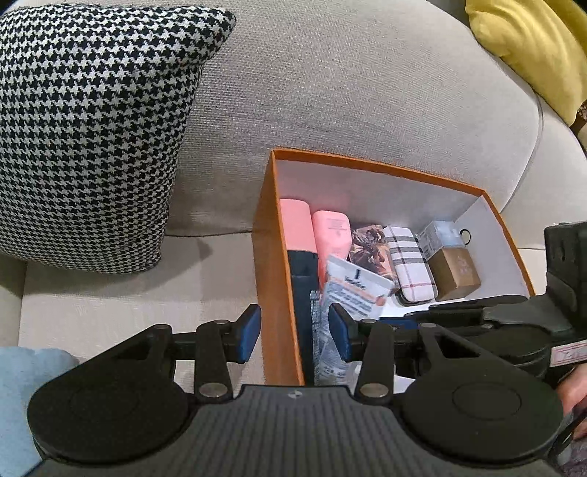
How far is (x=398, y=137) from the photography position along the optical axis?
0.242m

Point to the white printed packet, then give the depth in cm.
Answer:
(354,289), 18.0 cm

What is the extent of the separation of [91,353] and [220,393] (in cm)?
21.1

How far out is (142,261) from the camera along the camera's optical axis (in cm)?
22.2

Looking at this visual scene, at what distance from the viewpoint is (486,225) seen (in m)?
0.296

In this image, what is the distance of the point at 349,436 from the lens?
46mm

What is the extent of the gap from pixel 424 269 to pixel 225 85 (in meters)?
0.300

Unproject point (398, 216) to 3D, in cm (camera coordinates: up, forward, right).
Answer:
(3.8, 32.1, 13.0)

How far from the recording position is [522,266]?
0.239m

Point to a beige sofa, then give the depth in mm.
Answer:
[330, 91], 201 mm

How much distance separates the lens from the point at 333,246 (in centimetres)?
27.7

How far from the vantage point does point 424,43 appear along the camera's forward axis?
18.1 cm

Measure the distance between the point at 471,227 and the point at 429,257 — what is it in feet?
0.250

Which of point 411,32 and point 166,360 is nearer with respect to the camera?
point 166,360

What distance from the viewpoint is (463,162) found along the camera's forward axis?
27.9 centimetres

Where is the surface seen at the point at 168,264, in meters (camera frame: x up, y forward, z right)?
(-0.018, 0.254, -0.124)

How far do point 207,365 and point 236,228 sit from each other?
23.4cm

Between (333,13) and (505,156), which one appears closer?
(333,13)

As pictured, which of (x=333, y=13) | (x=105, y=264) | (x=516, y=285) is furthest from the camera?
(x=516, y=285)
